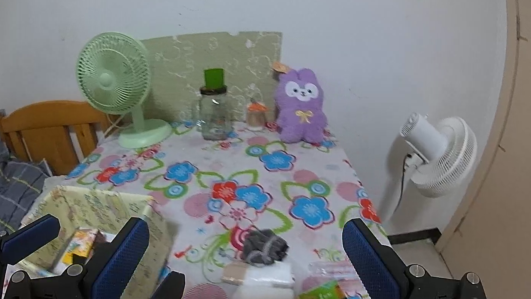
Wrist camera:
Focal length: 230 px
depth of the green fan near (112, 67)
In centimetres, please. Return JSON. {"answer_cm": 45}
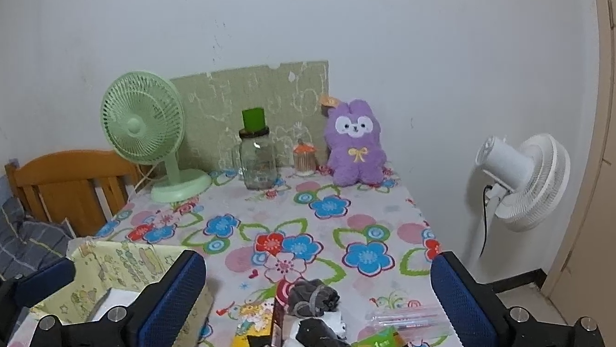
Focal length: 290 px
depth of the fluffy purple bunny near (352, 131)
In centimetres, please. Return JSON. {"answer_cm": 66}
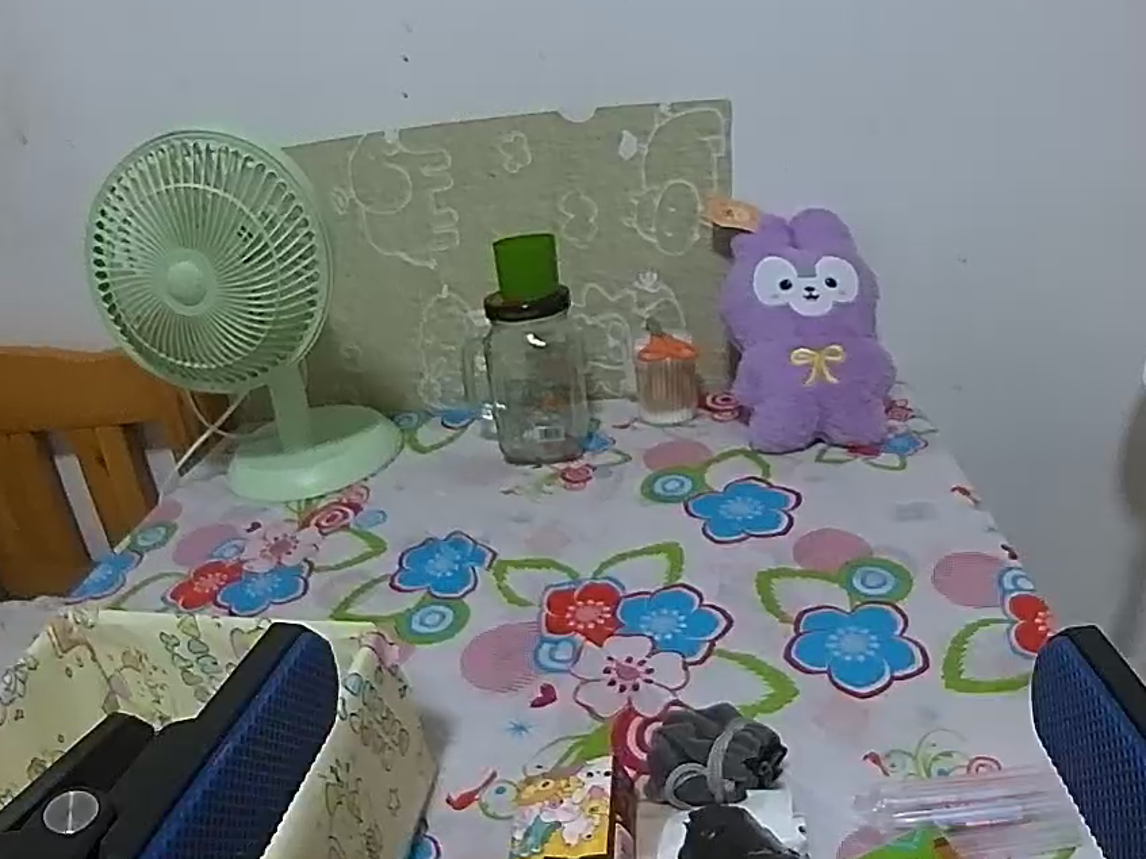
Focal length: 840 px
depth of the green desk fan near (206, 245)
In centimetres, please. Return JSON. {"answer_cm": 54}
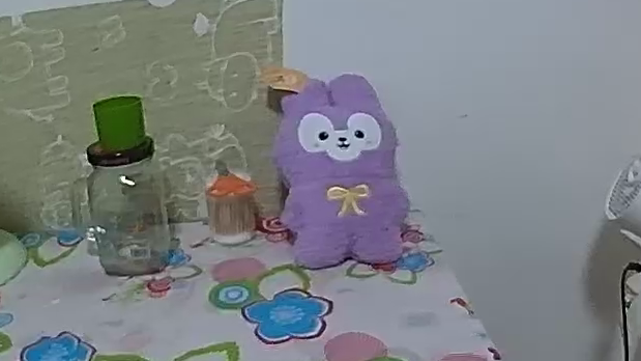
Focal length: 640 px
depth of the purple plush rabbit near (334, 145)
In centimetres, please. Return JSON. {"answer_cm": 68}
